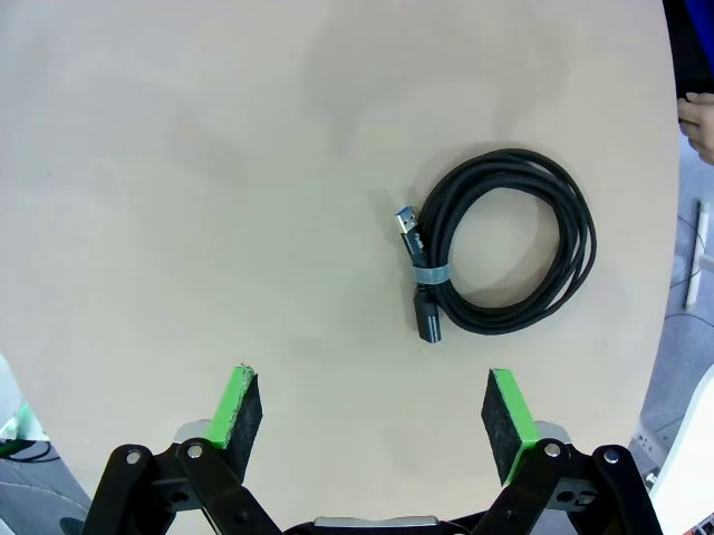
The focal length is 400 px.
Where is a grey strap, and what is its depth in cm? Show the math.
Pixel: (425, 275)
Edge pixels: (413, 276), (450, 273)
Apparent size = √((450 − 413)² + (276 − 273)²) = 37 px
Real size ≈ 2.3 cm
Depth = focal length × real size / apparent size = 400 × 2.3 / 37 = 24.9 cm
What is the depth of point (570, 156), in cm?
24.3
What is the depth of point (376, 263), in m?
0.257
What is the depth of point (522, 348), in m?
0.293
